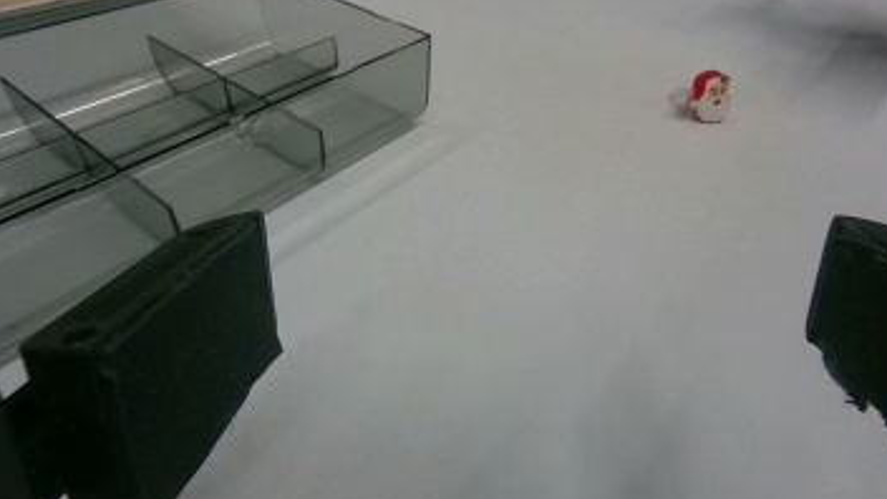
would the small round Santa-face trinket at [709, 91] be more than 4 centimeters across no
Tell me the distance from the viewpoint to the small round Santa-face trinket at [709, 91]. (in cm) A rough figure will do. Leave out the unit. 28
